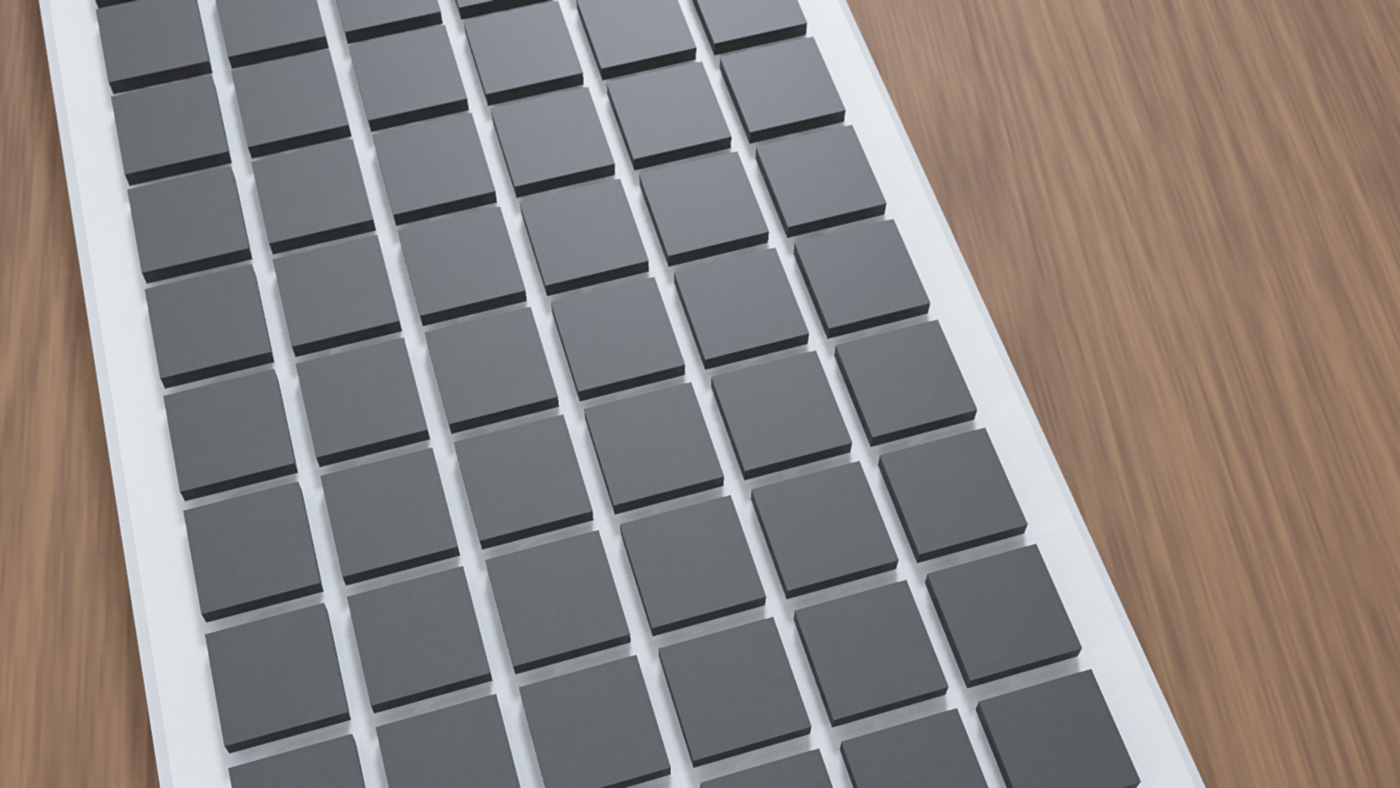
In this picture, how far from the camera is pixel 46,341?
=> Roughly 27.4cm from the viewpoint.
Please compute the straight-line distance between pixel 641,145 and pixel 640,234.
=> Just about 1.5cm.
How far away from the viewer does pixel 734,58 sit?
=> Roughly 28.3cm.
